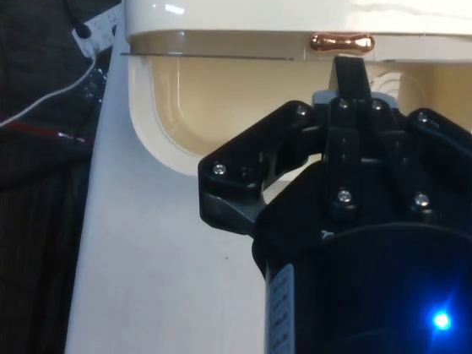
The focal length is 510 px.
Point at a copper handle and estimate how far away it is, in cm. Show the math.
Position in the image: (359, 43)
Edges: (310, 43), (374, 43)
Size in pixels = 374 - 310 = 64 px
Physical size ~ 4.4 cm
Depth = focal length * physical size / size in pixels = 510 * 4.4 / 64 = 35.1 cm
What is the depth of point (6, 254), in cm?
134.0
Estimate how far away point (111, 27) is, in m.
1.362
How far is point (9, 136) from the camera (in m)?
1.424
